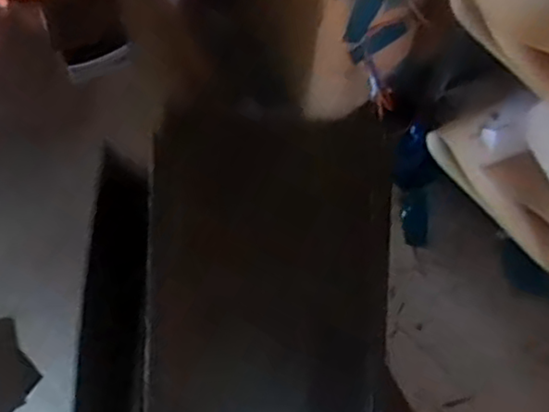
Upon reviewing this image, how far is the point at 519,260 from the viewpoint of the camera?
1.36 meters

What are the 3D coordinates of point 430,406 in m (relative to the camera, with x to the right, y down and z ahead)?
(0.298, 0.391, 1.381)

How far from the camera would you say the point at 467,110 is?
1.58 metres

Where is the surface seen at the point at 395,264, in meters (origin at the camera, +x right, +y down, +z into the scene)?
(0.254, 0.121, 1.488)

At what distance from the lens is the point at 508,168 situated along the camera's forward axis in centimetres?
134.4

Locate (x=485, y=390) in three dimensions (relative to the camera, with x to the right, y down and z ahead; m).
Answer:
(0.408, 0.359, 1.395)

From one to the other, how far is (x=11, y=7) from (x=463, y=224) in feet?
3.51

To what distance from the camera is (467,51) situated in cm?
146.0

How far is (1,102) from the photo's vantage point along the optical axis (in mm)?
716

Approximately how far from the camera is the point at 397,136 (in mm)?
1621

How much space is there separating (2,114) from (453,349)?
3.447 feet

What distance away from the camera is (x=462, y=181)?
143.0 centimetres

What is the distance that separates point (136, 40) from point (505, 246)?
0.91 meters

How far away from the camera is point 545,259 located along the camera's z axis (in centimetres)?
132.6

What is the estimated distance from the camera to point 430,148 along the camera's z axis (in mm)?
1428
